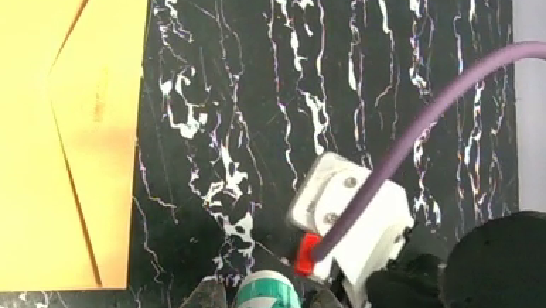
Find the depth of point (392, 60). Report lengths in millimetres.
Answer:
574 mm
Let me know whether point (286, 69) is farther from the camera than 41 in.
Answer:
no
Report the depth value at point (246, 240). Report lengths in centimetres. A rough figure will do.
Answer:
43 cm
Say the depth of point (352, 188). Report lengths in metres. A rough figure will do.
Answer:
0.29 m
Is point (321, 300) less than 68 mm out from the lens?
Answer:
no
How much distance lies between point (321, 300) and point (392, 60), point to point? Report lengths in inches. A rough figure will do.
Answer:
19 in
